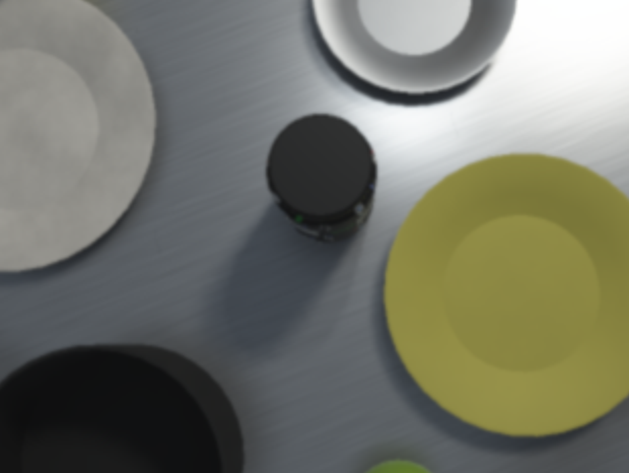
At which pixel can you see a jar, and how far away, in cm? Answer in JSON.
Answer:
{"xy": [323, 177], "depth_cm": 49.0}

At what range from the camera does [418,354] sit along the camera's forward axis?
596mm

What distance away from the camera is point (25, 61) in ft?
2.117

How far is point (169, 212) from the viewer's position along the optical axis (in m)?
0.633

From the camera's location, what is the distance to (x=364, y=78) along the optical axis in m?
0.613

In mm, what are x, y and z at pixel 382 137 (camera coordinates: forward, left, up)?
(630, -51, 75)

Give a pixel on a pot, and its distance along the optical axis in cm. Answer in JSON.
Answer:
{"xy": [59, 465], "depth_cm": 61.5}

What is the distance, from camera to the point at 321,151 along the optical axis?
0.492 metres

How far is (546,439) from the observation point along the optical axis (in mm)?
602

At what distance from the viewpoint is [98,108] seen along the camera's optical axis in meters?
0.638

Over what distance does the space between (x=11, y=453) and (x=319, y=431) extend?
21.8 centimetres

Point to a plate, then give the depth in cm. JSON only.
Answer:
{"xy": [526, 295], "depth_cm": 60.9}

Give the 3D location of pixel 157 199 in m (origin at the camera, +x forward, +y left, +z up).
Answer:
(0.634, 0.117, 0.027)

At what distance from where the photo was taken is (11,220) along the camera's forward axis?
2.071 ft
